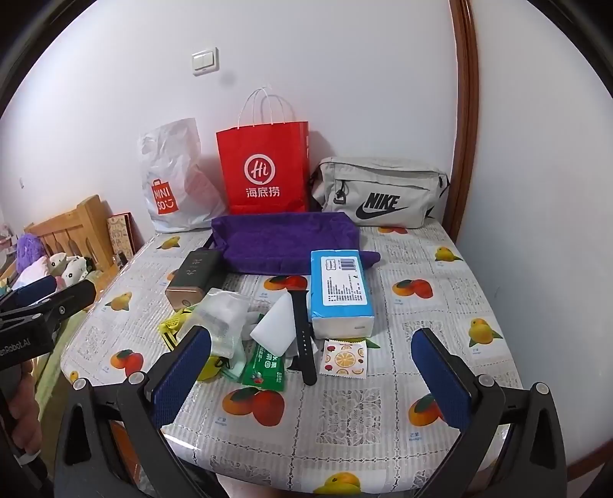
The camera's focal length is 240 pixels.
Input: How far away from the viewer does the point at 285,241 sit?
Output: 56.7 centimetres
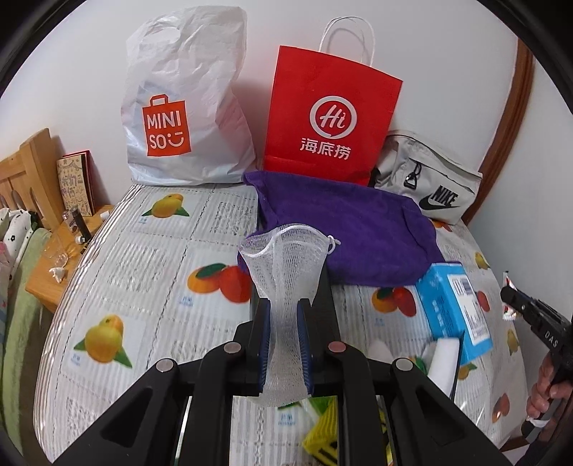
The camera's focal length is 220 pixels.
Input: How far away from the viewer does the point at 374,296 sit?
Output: 28.7 centimetres
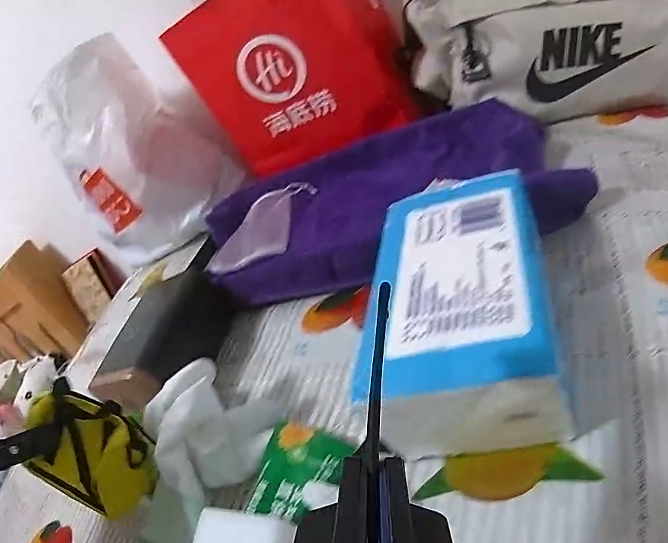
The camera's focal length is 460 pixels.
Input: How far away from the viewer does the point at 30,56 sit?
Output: 68.4 centimetres
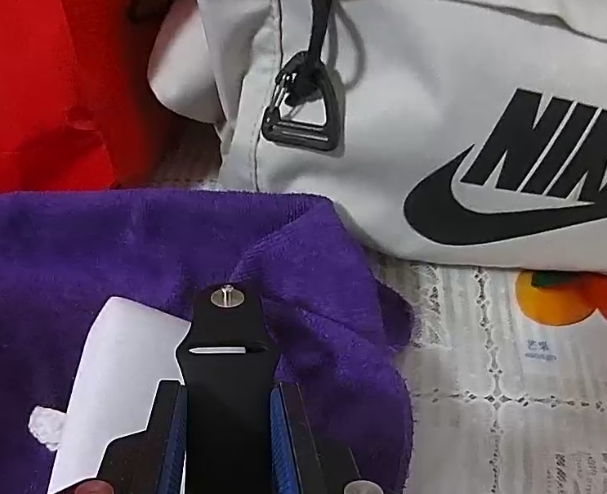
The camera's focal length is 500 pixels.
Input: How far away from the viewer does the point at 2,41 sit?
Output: 17.7 centimetres
